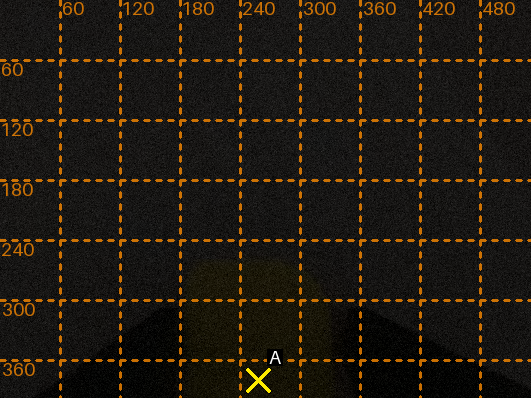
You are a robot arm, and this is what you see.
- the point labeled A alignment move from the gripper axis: 0.1 cm to the left, then 0.3 cm down.
